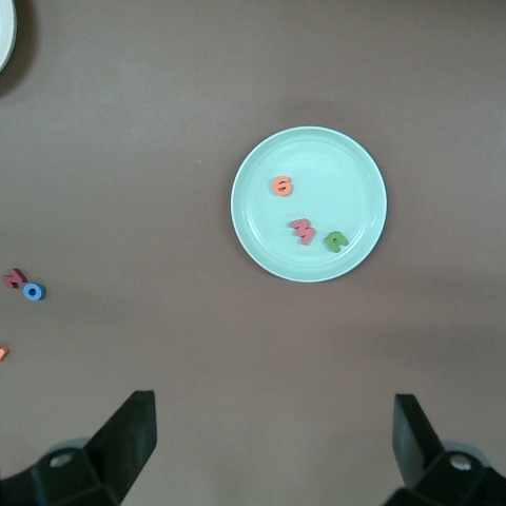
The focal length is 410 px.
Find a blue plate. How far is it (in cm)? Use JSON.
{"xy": [338, 194], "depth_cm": 53.6}
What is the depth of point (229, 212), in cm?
54.8
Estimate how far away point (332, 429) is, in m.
0.610
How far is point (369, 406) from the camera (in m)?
0.601
